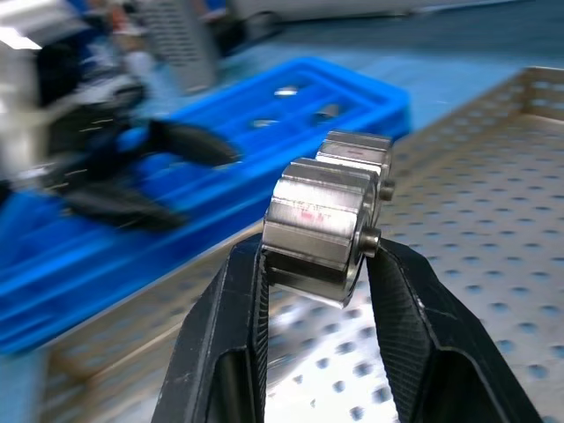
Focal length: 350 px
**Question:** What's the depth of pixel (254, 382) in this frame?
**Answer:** ~6.2 cm

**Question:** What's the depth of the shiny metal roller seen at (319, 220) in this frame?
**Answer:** ~8.3 cm

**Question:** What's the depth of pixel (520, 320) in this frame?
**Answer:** ~16.3 cm

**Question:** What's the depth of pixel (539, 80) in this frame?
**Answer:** ~25.6 cm

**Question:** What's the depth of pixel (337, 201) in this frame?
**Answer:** ~8.4 cm

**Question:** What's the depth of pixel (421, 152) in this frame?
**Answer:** ~26.3 cm

